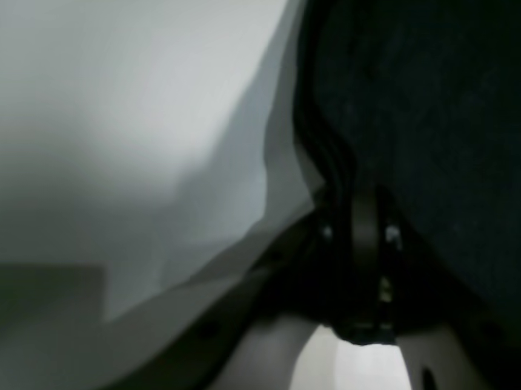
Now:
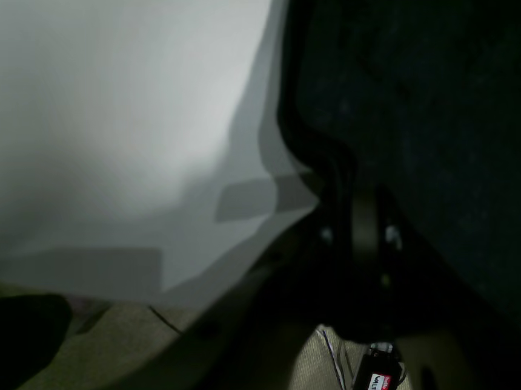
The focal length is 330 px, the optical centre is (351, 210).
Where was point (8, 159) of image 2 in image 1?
out of view
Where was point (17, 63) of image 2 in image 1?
out of view
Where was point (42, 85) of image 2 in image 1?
out of view
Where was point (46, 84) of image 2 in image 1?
out of view
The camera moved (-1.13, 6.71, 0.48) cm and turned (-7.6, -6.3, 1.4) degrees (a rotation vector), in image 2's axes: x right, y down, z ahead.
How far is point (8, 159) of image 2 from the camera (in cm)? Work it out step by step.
In image 1: out of view, so can't triangulate
Depth: about 10.7 cm
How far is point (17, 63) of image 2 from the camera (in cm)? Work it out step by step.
In image 1: out of view, so can't triangulate
Depth: about 10.5 cm
